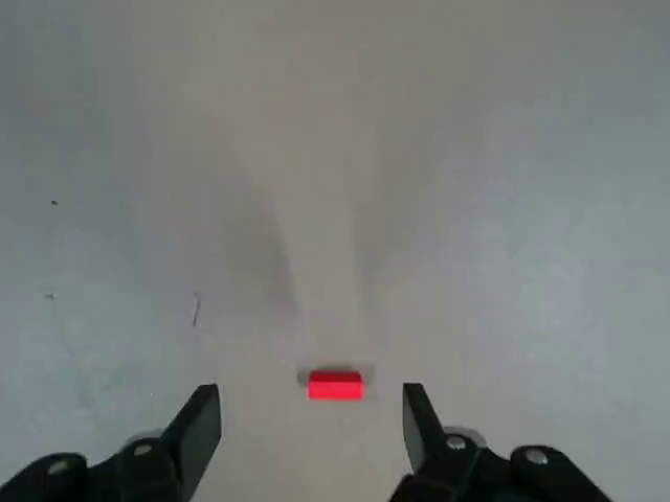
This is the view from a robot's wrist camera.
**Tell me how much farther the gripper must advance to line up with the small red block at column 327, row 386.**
7.6 cm

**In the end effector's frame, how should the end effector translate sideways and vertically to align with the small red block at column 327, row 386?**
right 0.3 cm, down 3.2 cm

